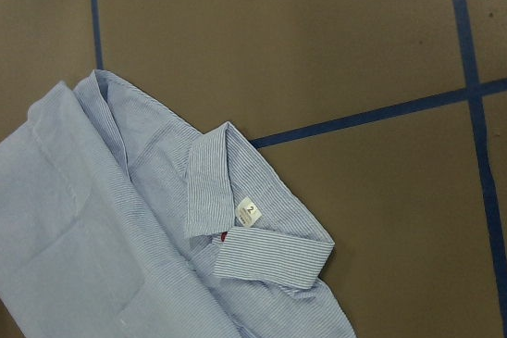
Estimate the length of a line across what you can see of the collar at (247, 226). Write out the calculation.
Actual size ≈ 17.7 cm
Edge pixels: (188, 158), (302, 289)
Size in pixels = sqrt((302 - 188)^2 + (289 - 158)^2) = 174 px
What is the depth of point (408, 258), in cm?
35.4
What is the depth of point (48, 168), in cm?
53.9
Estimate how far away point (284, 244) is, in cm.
39.8
